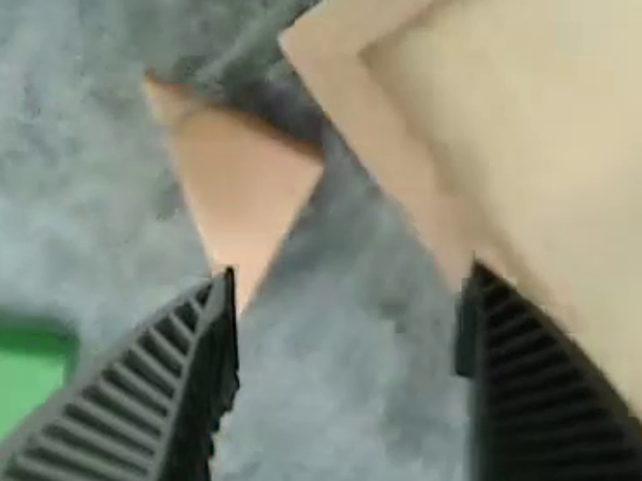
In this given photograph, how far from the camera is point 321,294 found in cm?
15.6

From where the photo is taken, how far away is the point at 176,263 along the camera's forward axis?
0.508 feet

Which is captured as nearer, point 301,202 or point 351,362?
point 301,202

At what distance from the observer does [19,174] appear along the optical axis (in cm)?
14.9

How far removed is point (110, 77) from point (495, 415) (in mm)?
91

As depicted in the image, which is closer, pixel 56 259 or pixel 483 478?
pixel 483 478

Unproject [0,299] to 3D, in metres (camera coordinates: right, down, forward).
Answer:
(-0.065, 0.012, 0.159)

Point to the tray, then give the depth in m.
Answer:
(401, 169), 0.144 m

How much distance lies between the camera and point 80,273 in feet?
0.513

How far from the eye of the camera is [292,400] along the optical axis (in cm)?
16.5

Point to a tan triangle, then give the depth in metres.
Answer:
(238, 186), 0.140 metres

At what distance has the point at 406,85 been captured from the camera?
0.461ft

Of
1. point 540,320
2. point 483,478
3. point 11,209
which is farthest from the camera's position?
point 11,209

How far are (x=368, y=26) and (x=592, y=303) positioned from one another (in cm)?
7.0

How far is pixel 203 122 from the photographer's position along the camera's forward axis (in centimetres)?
13.7

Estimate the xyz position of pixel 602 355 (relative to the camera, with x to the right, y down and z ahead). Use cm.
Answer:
(5.6, 2.3, 15.9)

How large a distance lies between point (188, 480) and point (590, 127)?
93mm

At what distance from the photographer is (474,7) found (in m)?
0.135

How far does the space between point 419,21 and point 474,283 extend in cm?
4.8
